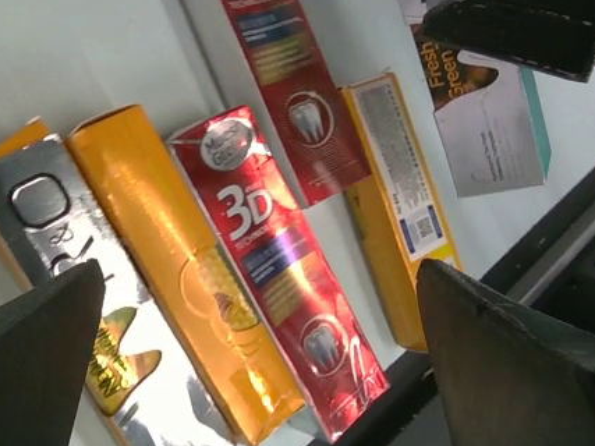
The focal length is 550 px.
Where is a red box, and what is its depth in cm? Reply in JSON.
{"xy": [226, 162], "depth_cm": 30.5}
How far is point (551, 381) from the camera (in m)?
0.08
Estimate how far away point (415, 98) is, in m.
0.43
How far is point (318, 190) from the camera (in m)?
0.33
